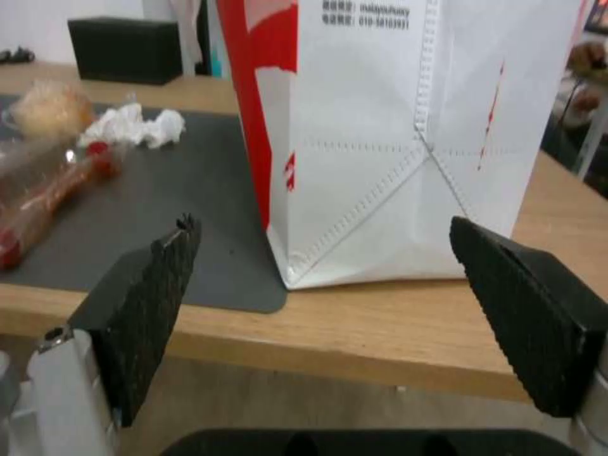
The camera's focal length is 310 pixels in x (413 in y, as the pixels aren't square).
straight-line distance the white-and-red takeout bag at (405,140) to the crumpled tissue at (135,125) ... 425 mm
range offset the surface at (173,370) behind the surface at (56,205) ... 759 mm
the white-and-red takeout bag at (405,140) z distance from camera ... 225 mm
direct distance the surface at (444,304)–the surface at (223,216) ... 239 mm
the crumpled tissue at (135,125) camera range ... 475 mm
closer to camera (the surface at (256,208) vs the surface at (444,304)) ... the surface at (444,304)
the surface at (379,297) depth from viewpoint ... 266 mm
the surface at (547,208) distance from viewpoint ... 394 mm
